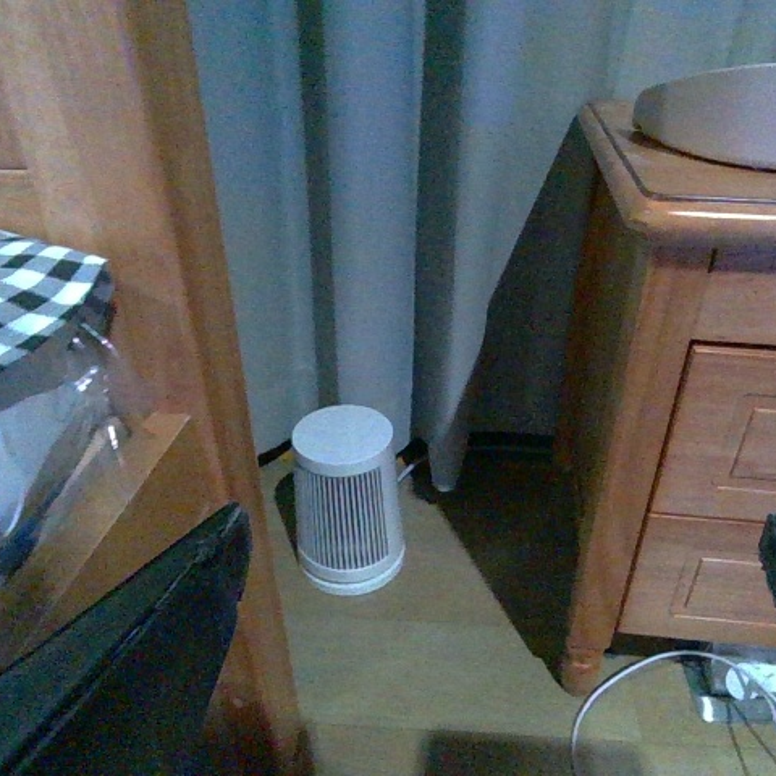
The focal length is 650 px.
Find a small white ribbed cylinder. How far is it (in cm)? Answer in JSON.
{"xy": [346, 498], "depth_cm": 72.2}
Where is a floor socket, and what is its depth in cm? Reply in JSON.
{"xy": [746, 676], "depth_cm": 65.0}
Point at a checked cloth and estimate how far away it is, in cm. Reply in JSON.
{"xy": [4, 299], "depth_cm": 25.8}
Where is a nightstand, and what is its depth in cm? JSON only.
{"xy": [771, 306], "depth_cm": 39.0}
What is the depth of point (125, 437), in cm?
30.8
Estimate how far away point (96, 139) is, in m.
0.274
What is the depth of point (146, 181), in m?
0.284
